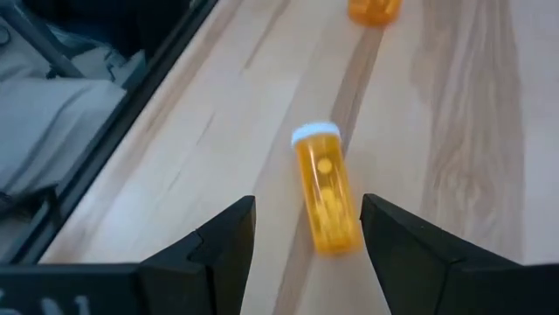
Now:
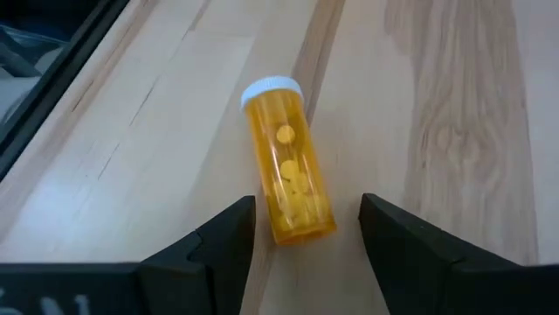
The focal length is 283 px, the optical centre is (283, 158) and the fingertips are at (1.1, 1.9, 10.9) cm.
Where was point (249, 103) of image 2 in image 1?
[298, 143]
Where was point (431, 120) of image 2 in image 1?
[443, 163]
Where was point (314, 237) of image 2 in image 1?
[344, 248]
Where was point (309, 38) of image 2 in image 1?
[345, 83]
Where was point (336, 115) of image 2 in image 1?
[366, 153]
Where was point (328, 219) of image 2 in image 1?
[356, 235]
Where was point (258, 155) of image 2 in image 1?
[304, 183]
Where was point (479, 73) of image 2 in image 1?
[487, 126]
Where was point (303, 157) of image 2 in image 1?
[339, 186]
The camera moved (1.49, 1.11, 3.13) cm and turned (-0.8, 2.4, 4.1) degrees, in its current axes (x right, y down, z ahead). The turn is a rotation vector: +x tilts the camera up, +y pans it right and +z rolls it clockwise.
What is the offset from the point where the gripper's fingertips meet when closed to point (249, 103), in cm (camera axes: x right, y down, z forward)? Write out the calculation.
Match in image 1: (298, 143)
Lens distortion: small
Corrected for the turn = (298, 143) rotated by (0.8, -2.4, -4.1) degrees = (285, 138)
Disparity in x = 285 - 249 = 36 px
Pixels from centre = 285 - 283 = 2 px
Depth = (focal length × move right - pixels from centre × move ahead) / disparity = (283 × 1.49 - 2 × 3.13) / 36 = (421.67 - 6.26) / 36 = 415.41 / 36 = 11.5 cm
Right of the camera = (x - centre x) × depth / focal length = (249 - 283) × 11.5 / 283 = -1.4 cm
Down from the camera = (y - centre y) × depth / focal length = (103 - 158) × 11.5 / 283 = -2.2 cm
From the fingertips = (right, down, depth) - fingertips = (-1.4, -2.2, 11.5) - (1.1, 1.9, 10.9) = (-2.5, -4.1, 0.6) cm
Between the fingers? no
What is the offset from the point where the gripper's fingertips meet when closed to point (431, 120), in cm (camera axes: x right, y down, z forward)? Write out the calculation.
Match in image 1: (443, 163)
Lens distortion: small
Corrected for the turn = (443, 163) rotated by (0.8, -2.4, -4.1) degrees = (428, 148)
Disparity in y = 148 - 120 = 28 px
Pixels from centre = 148 - 158 = -10 px
Depth = (focal length × move down - pixels from centre × move ahead) / disparity = (283 × 1.11 - (-10) × 3.13) / 28 = (314.13 - (-31.3)) / 28 = 345.43 / 28 = 12.3 cm
Right of the camera = (x - centre x) × depth / focal length = (431 - 283) × 12.3 / 283 = 6.4 cm
Down from the camera = (y - centre y) × depth / focal length = (120 - 158) × 12.3 / 283 = -1.7 cm
From the fingertips = (right, down, depth) - fingertips = (6.4, -1.7, 12.3) - (1.1, 1.9, 10.9) = (5.3, -3.6, 1.4) cm
Between the fingers? no
